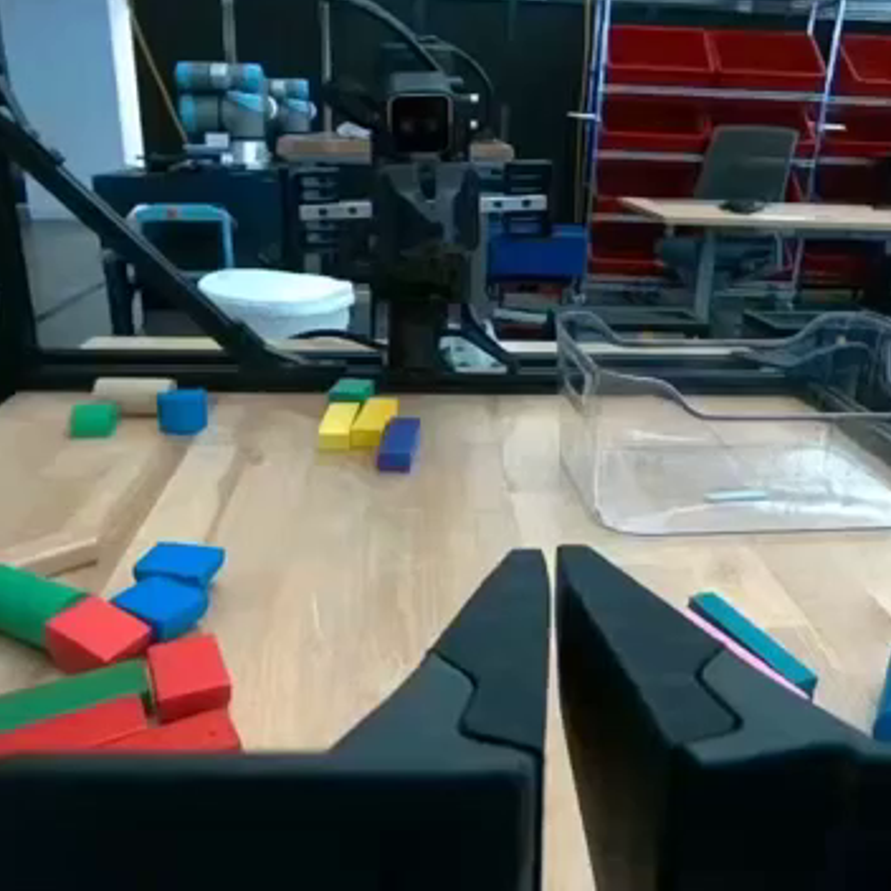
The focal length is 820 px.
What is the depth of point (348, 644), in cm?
40.2
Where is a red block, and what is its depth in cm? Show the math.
Position in the image: (188, 661)
Endpoints: (154, 686), (224, 665)
Span in the image = √((224 − 154)² + (686 − 665)²) = 73 px
Actual span ≈ 2.9 cm
Depth = focal length × actual span ÷ span in the image = 820 × 2.9 ÷ 73 = 32.6 cm
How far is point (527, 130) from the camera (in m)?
4.030
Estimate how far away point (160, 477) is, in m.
0.570
